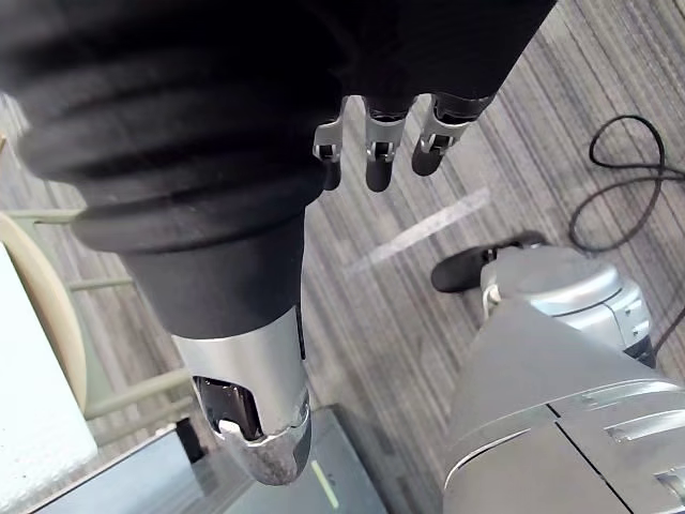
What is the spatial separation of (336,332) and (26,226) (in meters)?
0.581

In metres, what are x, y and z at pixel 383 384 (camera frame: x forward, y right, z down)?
(0.709, 0.113, 0.252)

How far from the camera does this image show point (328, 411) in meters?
0.736

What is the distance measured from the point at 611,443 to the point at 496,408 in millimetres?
47

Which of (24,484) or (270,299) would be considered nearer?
(270,299)

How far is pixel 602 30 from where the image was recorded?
49.7 centimetres

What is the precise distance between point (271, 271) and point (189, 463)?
112.9cm

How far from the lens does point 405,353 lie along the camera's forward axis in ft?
2.236

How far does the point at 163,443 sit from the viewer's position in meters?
0.929

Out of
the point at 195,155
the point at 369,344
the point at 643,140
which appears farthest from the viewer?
the point at 369,344

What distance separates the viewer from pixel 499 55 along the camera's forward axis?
7.7cm

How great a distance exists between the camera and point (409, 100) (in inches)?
3.73

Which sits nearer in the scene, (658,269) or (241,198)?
(241,198)

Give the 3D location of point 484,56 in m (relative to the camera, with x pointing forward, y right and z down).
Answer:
(0.077, 0.036, -0.050)

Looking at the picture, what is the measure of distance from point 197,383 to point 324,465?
0.683 meters

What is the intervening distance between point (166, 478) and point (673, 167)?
1279mm

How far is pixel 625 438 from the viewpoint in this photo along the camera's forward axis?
0.307 feet

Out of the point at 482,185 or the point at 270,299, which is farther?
the point at 482,185

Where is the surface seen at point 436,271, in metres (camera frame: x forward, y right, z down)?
(0.635, 0.203, 0.005)

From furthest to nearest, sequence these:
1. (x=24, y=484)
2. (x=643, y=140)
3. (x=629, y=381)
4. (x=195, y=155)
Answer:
(x=643, y=140)
(x=24, y=484)
(x=629, y=381)
(x=195, y=155)

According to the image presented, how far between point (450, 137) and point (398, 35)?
98mm

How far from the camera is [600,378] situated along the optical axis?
12.3 centimetres

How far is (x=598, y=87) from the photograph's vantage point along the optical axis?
507 millimetres
